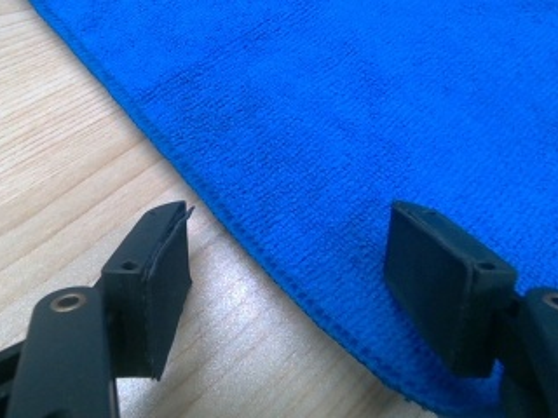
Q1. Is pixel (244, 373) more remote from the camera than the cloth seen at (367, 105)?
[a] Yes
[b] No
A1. [b] No

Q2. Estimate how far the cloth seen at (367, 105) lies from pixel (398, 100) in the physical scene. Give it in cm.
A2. 1.2cm.

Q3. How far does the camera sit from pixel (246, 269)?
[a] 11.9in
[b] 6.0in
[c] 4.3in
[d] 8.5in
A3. [c] 4.3in

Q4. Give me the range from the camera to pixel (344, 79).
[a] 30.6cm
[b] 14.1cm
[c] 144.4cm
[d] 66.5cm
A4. [b] 14.1cm

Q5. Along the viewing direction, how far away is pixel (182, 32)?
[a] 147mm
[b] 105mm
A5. [a] 147mm

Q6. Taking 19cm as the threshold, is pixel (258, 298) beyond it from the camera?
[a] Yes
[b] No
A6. [b] No

